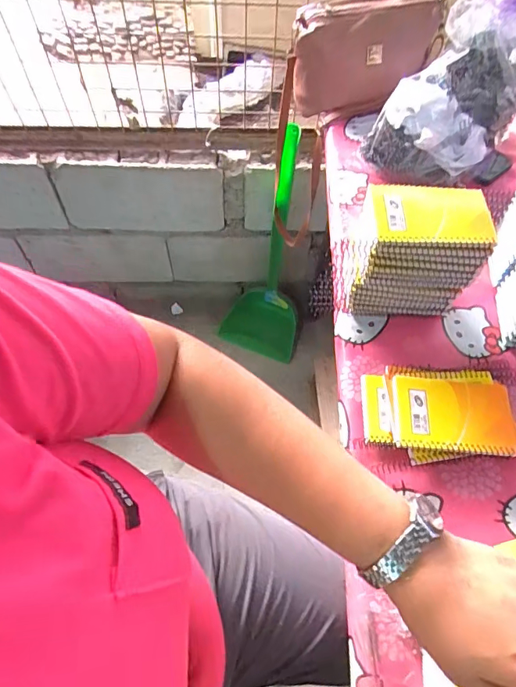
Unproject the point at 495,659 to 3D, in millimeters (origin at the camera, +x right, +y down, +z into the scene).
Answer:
(136, 182, 259)

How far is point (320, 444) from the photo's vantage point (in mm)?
310

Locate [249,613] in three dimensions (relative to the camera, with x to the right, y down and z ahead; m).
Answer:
(-0.008, 0.267, 0.446)

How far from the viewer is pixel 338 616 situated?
1.523 feet

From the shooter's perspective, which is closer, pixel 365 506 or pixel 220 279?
pixel 365 506

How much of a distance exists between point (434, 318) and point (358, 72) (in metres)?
0.49

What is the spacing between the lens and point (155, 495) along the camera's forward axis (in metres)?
0.28

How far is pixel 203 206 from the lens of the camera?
1111 mm

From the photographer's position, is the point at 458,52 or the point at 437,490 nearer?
the point at 437,490

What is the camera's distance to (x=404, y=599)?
282mm

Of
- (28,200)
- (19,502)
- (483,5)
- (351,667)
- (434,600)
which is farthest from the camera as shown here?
(28,200)

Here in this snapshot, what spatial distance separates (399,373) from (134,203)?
0.82 metres

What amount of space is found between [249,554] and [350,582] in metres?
0.11

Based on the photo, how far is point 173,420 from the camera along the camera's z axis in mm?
330

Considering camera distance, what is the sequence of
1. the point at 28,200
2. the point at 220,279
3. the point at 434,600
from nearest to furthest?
the point at 434,600 < the point at 28,200 < the point at 220,279

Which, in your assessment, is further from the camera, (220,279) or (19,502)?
(220,279)

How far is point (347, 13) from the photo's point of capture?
735mm

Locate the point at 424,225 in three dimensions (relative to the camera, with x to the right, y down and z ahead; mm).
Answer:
(204, -146, 556)

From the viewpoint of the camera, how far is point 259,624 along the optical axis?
0.45 metres

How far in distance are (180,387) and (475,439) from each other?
351 millimetres

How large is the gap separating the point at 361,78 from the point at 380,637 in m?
0.84

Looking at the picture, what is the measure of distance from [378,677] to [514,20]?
79.6 cm

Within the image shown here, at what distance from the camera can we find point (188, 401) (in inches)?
12.65
